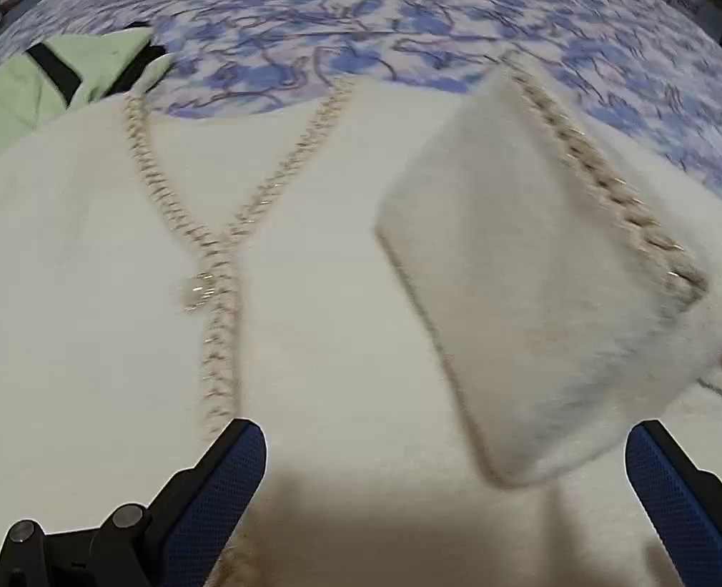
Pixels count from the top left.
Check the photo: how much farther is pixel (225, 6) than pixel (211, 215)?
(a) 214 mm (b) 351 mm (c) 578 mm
a
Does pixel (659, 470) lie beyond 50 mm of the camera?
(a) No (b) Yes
b
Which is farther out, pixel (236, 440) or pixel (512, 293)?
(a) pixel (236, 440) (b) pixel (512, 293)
b
